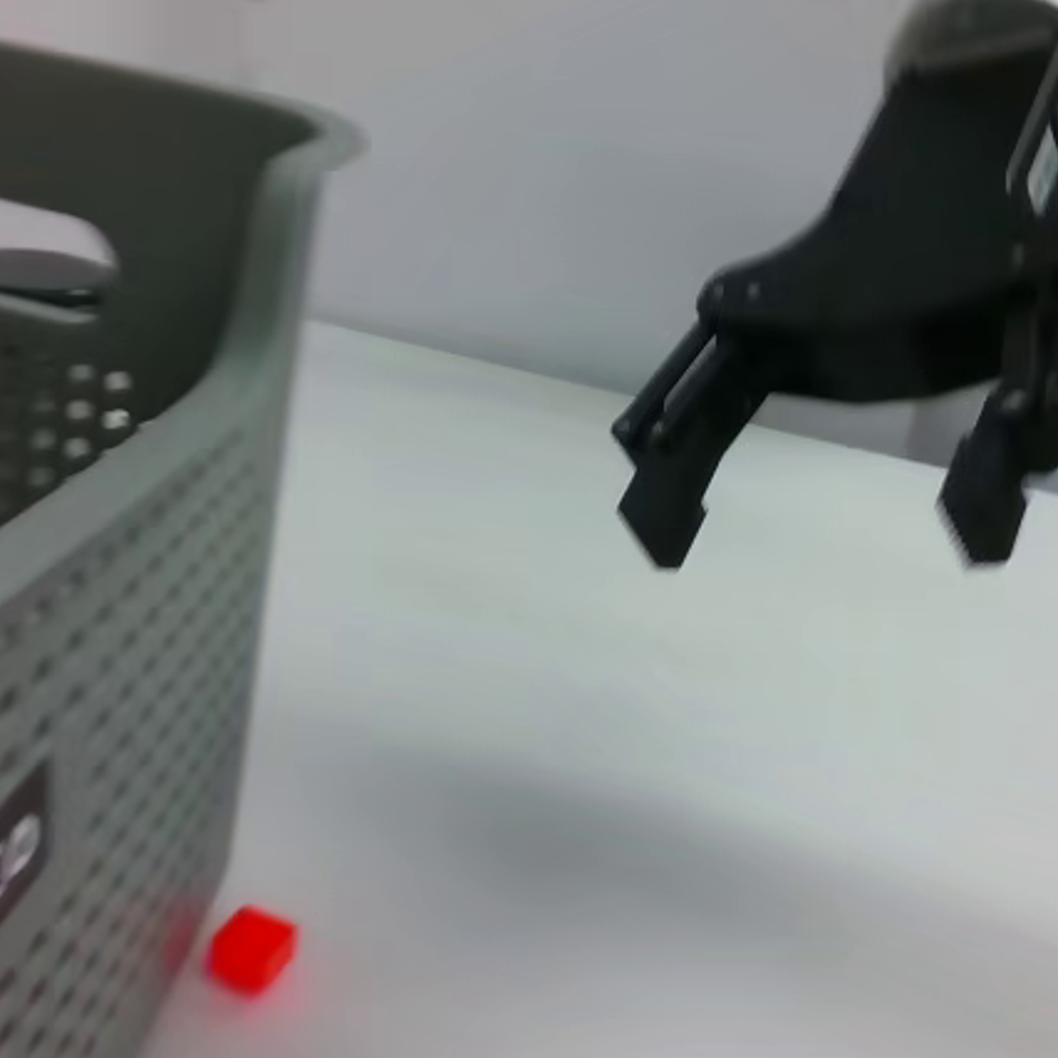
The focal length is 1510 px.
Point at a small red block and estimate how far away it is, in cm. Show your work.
Location: (251, 950)
Opposite edges: (231, 988), (268, 915)
Size in the image = sqrt((268 - 231)^2 + (988 - 915)^2) = 82 px
Actual size ≈ 1.8 cm
Depth = focal length * actual size / size in the image = 1510 * 1.8 / 82 = 33.1 cm
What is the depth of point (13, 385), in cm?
39.1
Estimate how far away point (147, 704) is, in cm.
27.7
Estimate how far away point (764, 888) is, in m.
0.428
